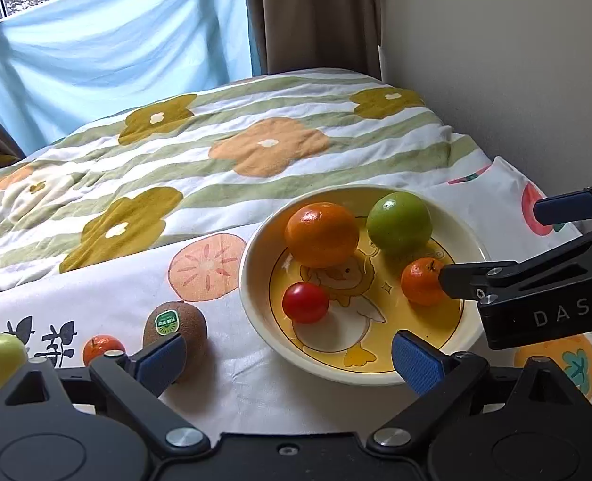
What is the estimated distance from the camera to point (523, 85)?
696 mm

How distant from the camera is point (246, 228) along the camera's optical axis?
358mm

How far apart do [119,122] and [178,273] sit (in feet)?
3.309

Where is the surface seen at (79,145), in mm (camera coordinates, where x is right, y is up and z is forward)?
(-741, 338, 1016)

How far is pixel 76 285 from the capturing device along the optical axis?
12.67 inches

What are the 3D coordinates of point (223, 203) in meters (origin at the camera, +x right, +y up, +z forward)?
(-0.144, 0.075, 0.684)

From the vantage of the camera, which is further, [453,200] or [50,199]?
[50,199]

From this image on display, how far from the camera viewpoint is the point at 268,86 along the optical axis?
109.4cm

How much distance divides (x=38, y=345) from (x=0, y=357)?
0.180 ft

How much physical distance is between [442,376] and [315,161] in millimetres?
717

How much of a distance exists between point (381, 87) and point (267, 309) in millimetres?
1022

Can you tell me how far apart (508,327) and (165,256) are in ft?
1.028

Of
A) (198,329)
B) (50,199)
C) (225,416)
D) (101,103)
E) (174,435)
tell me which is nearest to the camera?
(174,435)

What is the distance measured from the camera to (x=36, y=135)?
4.121 feet

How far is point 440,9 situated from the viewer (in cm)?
86.3

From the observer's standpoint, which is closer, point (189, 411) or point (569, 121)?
point (189, 411)

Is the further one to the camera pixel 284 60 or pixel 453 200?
pixel 284 60

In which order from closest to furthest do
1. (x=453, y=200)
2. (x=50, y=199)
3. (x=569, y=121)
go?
(x=453, y=200)
(x=569, y=121)
(x=50, y=199)

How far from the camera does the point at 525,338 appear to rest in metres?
0.101

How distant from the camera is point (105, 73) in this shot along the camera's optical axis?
48.50 inches

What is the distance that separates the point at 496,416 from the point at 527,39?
3.054ft

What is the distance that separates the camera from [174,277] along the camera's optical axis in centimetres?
31.7

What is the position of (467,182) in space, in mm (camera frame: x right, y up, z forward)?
(206, 71, 383)
